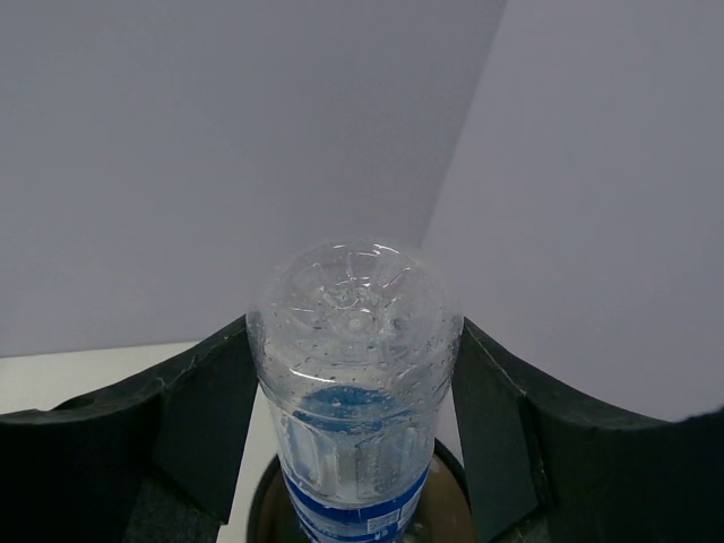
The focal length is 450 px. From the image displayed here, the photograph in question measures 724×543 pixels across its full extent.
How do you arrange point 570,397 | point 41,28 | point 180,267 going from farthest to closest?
point 180,267 > point 41,28 > point 570,397

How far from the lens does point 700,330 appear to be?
0.902 feet

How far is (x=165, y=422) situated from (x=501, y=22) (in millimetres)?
504

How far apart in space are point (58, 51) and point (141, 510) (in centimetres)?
45.7

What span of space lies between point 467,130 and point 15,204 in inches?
20.21

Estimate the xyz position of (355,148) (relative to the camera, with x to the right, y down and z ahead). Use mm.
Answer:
(-19, -141, 524)

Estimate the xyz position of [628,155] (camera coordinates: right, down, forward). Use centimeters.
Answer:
(18.6, -8.2, 32.0)

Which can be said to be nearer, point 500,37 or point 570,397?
point 570,397

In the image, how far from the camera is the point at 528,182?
426 millimetres

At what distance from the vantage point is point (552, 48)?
391mm

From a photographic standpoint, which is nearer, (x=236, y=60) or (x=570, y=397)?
(x=570, y=397)

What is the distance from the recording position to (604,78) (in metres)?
0.34

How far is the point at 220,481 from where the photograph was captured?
4.17 inches

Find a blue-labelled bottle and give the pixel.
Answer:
[353, 311]

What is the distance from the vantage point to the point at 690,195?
0.911 ft

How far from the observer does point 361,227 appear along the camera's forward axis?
2.026 ft

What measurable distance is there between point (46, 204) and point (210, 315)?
0.26 metres

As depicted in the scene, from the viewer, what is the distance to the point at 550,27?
391 mm
